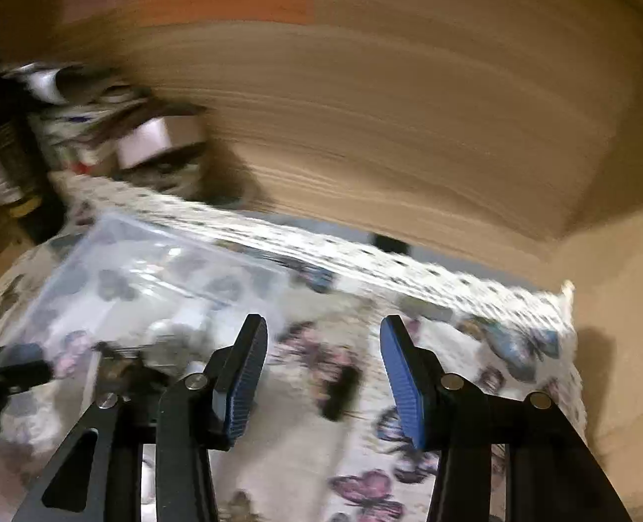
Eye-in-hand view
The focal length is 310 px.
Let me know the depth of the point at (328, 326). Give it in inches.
9.7 inches

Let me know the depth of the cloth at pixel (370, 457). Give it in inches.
7.1 inches

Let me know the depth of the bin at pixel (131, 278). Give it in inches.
9.7 inches

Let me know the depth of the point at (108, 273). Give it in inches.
9.6 inches

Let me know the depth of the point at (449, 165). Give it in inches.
10.7 inches

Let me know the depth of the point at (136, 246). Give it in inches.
10.4 inches

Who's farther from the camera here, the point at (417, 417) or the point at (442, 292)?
The point at (442, 292)

